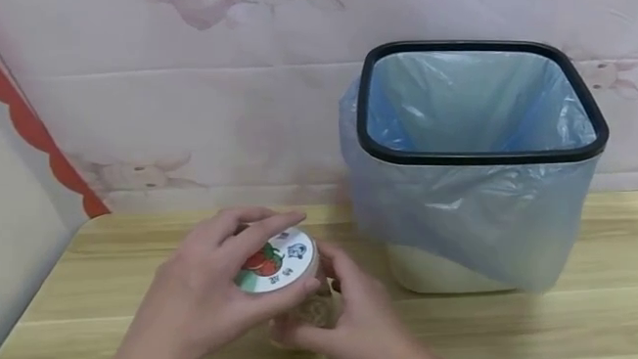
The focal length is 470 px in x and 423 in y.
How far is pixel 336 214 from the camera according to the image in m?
0.70

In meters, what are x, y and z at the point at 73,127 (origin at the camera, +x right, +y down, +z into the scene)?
(-0.283, -0.071, 0.657)

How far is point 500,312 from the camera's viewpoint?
51.6cm

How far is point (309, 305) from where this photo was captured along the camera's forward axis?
510 mm

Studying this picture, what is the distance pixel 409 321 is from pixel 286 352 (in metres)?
0.14

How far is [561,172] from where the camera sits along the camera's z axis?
34.4 cm

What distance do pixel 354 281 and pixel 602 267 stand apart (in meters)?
0.34

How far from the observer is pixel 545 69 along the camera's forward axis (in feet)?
1.60

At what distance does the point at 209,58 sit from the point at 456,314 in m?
0.42

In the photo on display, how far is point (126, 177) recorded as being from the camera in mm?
707

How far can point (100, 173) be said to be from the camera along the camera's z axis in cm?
71.0

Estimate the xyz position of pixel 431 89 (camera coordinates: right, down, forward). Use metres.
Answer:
(0.126, -0.114, 0.519)

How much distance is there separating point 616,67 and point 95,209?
0.74 m

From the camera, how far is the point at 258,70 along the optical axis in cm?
57.7

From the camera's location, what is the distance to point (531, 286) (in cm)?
41.0

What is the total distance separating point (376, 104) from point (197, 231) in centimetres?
20.9

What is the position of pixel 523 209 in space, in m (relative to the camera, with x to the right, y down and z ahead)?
(0.163, 0.028, 0.353)

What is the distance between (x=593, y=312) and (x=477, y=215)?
0.885ft
